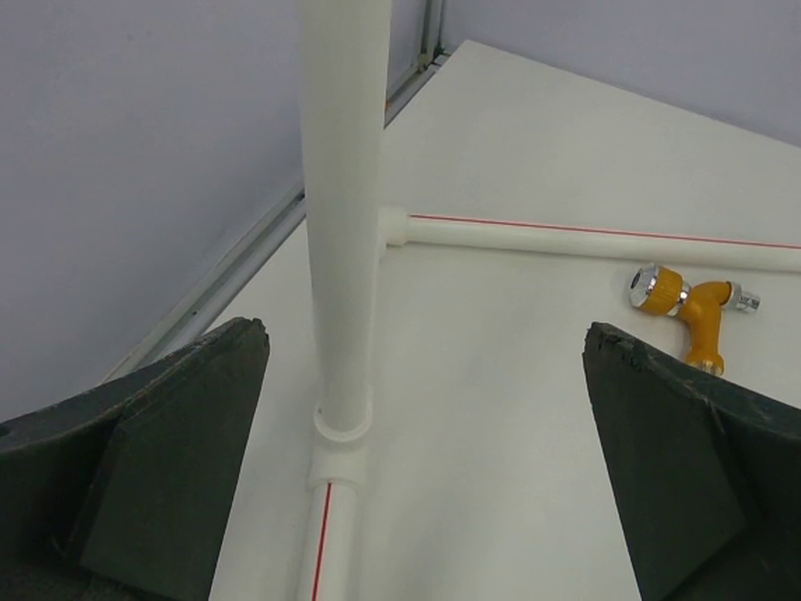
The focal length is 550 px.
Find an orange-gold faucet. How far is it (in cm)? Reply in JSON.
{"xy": [660, 292], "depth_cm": 42.4}
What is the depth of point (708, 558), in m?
0.08
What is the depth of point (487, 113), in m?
0.60
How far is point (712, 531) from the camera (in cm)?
8.2
